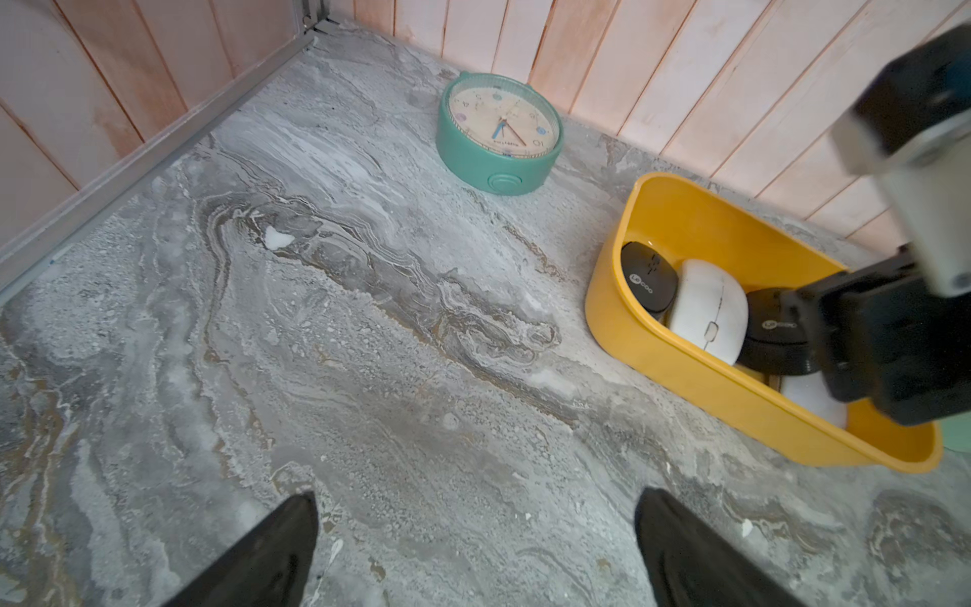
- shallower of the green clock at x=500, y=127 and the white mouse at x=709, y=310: the white mouse
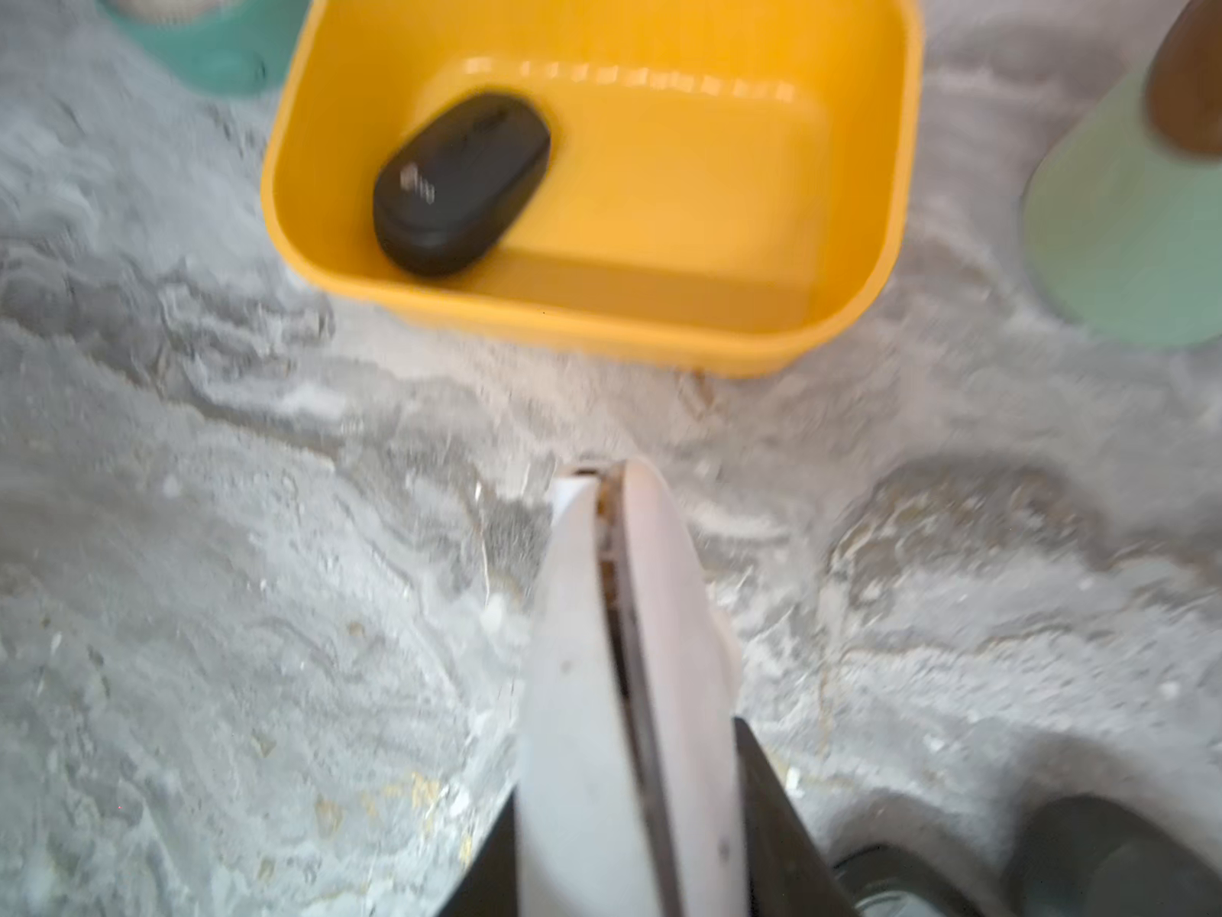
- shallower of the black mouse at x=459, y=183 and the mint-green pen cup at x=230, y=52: the black mouse
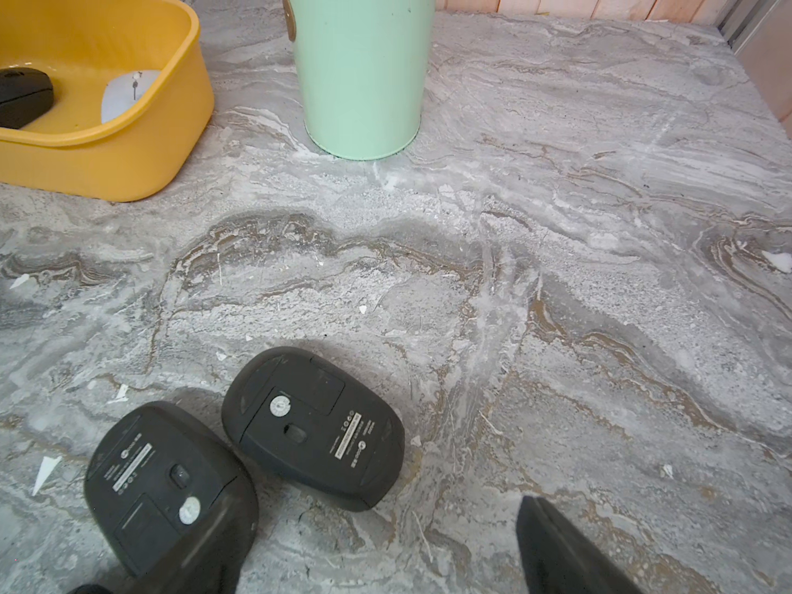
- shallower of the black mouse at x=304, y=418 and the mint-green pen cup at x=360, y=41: the black mouse
